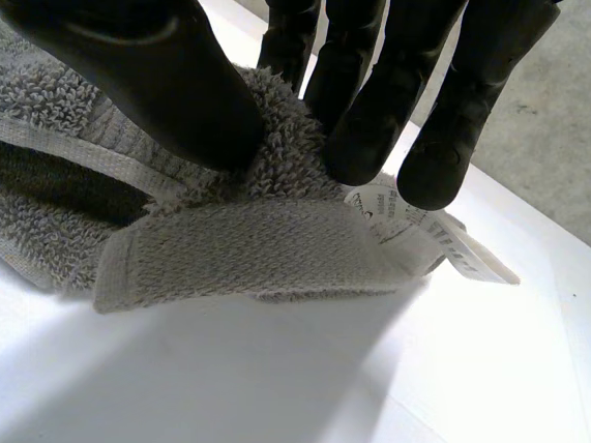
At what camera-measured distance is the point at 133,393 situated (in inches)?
4.81

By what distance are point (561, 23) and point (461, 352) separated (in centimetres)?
53.1

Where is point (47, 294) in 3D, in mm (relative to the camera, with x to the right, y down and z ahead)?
(-79, 23, 130)

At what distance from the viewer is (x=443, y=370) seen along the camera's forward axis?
0.202 m

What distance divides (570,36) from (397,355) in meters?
0.562

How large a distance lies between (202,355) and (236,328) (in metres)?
0.019

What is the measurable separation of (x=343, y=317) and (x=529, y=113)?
54.3 cm

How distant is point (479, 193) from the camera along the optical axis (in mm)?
512

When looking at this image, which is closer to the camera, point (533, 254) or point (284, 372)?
point (284, 372)

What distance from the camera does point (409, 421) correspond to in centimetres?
16.7

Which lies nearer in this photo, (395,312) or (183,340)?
(183,340)

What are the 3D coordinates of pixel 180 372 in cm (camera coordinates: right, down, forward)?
(-3.7, 4.9, 13.3)

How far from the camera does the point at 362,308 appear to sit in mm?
205

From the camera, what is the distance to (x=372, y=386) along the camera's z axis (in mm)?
170

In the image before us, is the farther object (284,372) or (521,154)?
(521,154)

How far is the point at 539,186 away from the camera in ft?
1.995

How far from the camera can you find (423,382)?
189mm
